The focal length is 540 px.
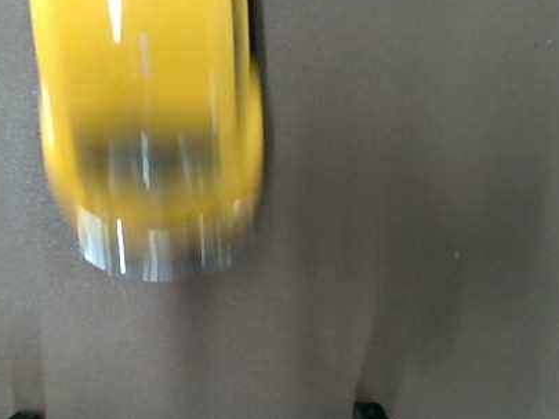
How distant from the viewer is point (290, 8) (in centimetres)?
12.4

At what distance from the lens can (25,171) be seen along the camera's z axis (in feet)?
0.40

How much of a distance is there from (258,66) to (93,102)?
4.1cm

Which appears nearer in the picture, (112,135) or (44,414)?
(112,135)

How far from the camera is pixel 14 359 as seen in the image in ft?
0.41

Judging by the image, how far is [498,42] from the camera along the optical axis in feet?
0.44

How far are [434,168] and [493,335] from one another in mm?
47

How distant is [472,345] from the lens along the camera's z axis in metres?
0.14

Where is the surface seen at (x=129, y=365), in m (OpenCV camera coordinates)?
(-0.038, 0.039, 0.131)

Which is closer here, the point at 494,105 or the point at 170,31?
the point at 170,31

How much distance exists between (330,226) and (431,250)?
2.7 cm

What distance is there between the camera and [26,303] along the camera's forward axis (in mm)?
125

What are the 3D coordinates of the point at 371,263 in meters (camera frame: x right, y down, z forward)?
(0.023, 0.014, 0.136)

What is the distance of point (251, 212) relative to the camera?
0.13 metres

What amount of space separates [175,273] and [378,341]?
5.5 centimetres

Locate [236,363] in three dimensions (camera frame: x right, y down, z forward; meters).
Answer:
(-0.011, 0.039, 0.135)

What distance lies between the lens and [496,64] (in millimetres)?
134

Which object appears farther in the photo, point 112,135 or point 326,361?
point 326,361

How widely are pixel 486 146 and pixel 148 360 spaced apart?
99 millimetres

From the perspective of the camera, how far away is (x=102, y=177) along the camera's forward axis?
11.0cm

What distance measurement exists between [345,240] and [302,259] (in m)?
0.01
